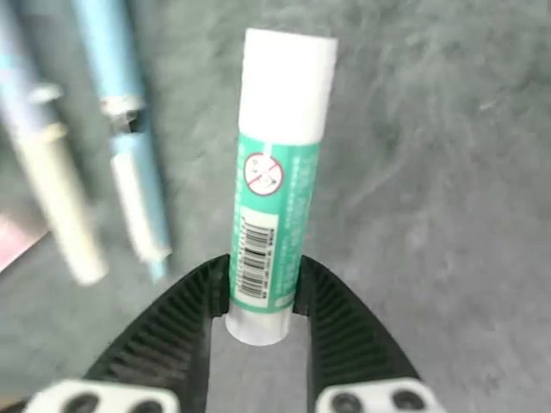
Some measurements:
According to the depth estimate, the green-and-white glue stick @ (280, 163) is 96 millimetres from the camera.
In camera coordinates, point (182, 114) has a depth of 139 millimetres.
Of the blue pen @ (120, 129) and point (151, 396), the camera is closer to point (151, 396).
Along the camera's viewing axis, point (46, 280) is 174 millimetres out.
